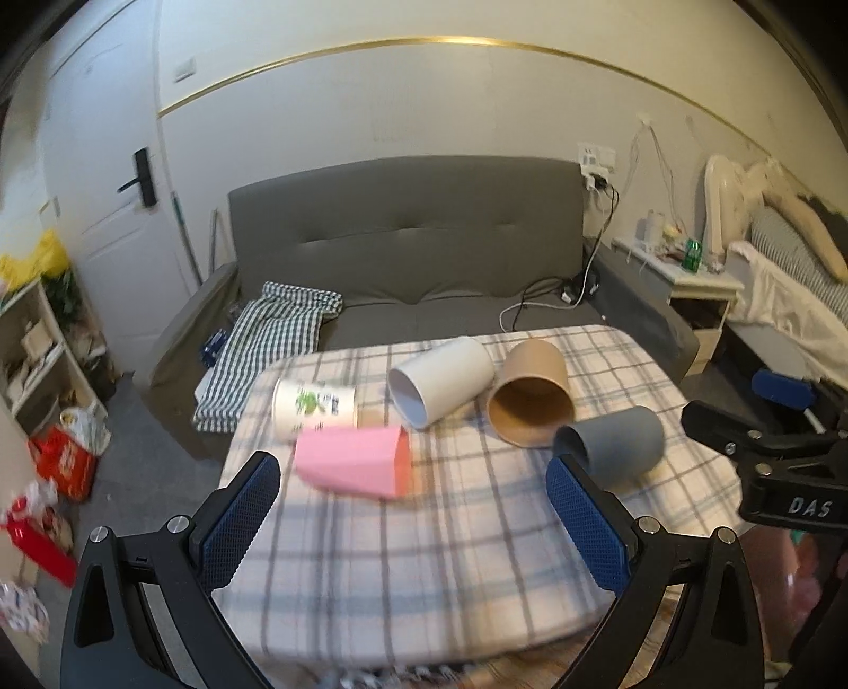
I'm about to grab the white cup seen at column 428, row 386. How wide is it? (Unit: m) 0.065 meters
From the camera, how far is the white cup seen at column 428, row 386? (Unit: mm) 309 millimeters
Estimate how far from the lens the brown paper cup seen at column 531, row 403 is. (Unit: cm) 35.7 centimeters
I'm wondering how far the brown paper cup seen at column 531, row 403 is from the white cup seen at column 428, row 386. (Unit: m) 0.133 meters
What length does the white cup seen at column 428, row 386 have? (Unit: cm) 11.6 centimeters
